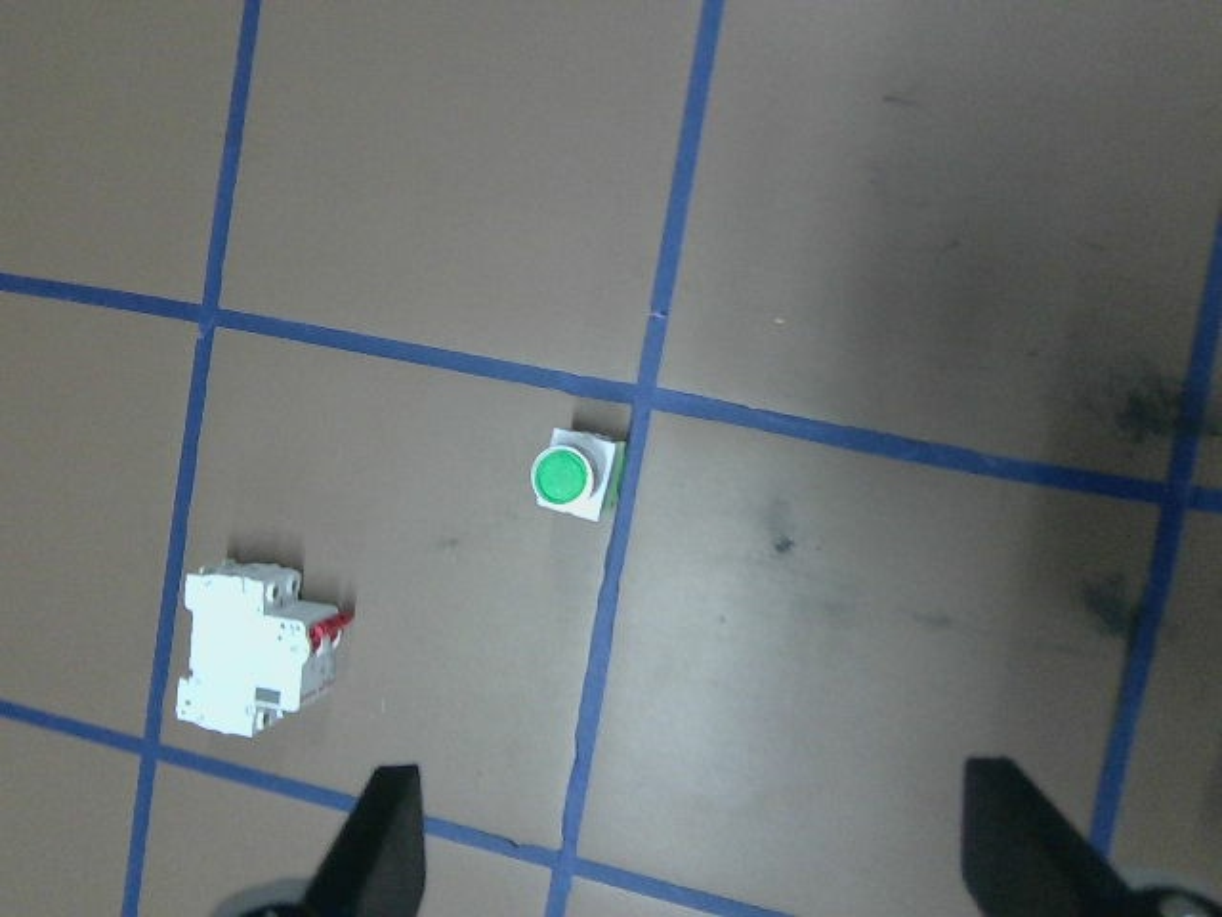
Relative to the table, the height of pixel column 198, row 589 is 3.1 cm.
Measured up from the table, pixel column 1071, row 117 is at 0.0 cm.
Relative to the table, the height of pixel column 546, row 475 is 6.1 cm.
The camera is 42.3 cm above the table.
